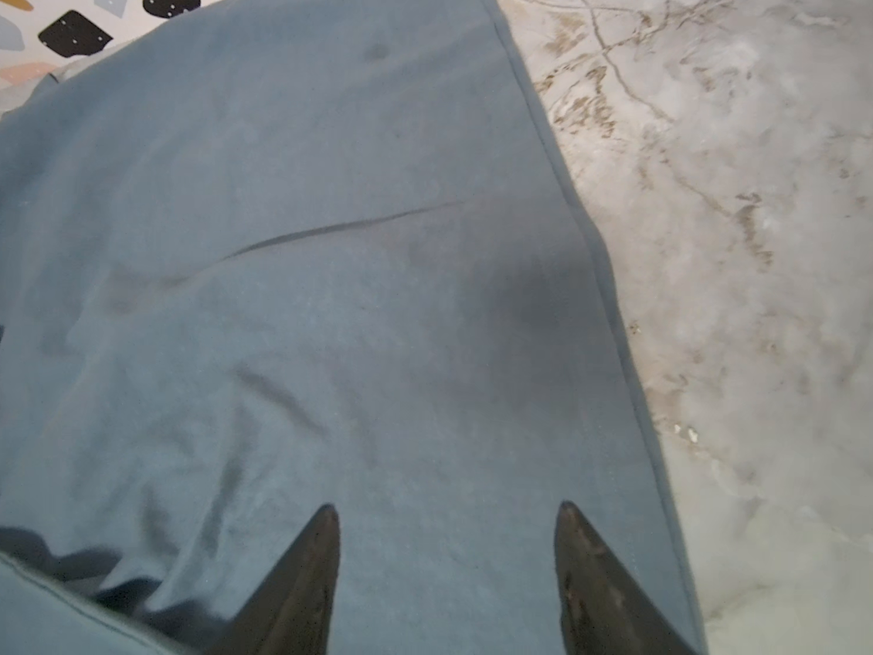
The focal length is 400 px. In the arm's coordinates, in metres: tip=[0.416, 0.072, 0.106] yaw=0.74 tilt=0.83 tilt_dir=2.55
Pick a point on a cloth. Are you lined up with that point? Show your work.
Cloth: at (270, 247)
Going straight down, the gripper lands at: (494, 488)
Gap right in the image ≈ -0.130 m
Gap up in the image ≈ 0.123 m
Image right, in the arm's axes = (cos(yaw), sin(yaw)) = (cos(0.74), sin(0.74)) = (0.738, 0.674)
Image up, in the arm's axes = (-sin(yaw), cos(yaw)) = (-0.674, 0.738)
Move = gap right * image right + gap up * image up = -0.130 * (0.738, 0.674) + 0.123 * (-0.674, 0.738) = (-0.179, 0.003) m
Target = tip + move = (0.416, 0.072) + (-0.179, 0.003) = (0.237, 0.075) m
Distance to move = sqrt((-0.179)^2 + 0.003^2) = 0.179 m
Lined up (within 0.02 m)? 0.179 >= 0.02, so no
